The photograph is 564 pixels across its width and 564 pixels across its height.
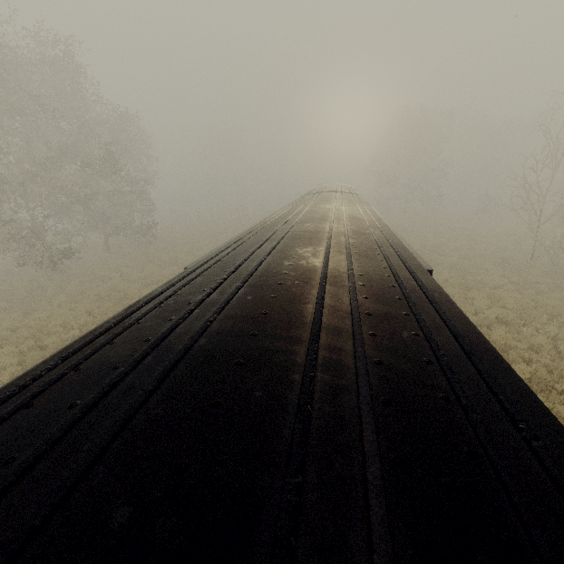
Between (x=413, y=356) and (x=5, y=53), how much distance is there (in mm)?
26335

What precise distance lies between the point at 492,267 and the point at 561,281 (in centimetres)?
380

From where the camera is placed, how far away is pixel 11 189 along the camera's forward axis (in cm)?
1799

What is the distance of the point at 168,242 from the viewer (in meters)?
32.3

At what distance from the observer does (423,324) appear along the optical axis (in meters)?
2.32

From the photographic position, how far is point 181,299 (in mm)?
3000

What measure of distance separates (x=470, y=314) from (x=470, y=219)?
2874cm

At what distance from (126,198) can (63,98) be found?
7661 mm

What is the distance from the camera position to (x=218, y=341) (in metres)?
2.02

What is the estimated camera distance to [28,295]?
18.4 metres

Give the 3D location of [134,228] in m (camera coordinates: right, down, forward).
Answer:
(-14.46, -5.30, 28.52)

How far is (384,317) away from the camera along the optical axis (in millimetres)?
2385

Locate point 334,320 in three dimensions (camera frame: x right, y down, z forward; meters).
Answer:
(0.41, 0.30, 2.26)

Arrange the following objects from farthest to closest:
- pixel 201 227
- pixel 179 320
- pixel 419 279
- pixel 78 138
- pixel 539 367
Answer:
pixel 201 227 → pixel 78 138 → pixel 539 367 → pixel 419 279 → pixel 179 320

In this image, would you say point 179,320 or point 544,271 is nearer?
point 179,320

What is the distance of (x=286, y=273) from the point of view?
10.7 feet

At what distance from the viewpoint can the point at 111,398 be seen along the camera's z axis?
1599 millimetres

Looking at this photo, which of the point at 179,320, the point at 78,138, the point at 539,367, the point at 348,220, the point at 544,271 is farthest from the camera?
the point at 78,138

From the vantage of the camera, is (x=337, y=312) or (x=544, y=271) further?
(x=544, y=271)

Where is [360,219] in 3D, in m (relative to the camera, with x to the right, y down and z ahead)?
(1.98, -1.57, 7.30)

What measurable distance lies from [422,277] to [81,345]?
11.9 feet

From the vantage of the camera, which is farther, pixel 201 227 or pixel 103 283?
pixel 201 227
